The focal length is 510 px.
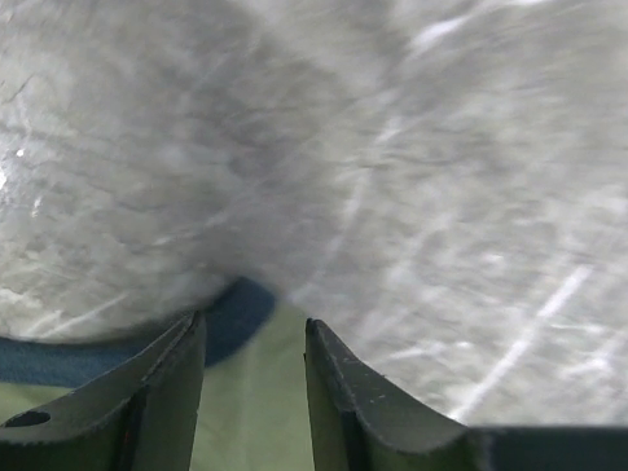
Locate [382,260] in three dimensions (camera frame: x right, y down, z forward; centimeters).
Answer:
(2.6, 1.0, 20.1)

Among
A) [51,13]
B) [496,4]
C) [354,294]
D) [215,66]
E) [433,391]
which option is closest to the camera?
[51,13]

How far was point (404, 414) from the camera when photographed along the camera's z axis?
8.0cm

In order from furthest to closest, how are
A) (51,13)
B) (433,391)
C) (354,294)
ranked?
(433,391)
(354,294)
(51,13)

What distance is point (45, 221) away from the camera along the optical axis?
0.149m

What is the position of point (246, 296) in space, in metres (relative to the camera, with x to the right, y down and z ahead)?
(-0.025, 0.023, 0.184)

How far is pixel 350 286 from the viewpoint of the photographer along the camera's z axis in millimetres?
200

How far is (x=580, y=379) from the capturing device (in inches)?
11.13

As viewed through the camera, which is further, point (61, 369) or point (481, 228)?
point (481, 228)

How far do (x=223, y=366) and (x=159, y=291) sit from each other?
41 millimetres

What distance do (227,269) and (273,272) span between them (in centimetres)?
1.8

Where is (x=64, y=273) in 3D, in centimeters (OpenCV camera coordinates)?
(-8.1, 1.2, 15.7)

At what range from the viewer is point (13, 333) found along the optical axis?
159 mm

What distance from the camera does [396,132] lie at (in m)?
0.180

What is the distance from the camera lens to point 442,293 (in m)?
0.219

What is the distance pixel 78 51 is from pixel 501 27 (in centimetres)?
13.5

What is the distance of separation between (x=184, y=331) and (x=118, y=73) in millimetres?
75

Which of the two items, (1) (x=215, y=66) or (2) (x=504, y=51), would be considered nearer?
(1) (x=215, y=66)

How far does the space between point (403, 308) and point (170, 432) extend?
135mm

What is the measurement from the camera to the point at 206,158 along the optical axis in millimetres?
159

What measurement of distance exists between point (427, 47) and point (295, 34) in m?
0.046

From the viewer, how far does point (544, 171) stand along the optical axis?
0.211 metres

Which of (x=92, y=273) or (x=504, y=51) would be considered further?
(x=504, y=51)
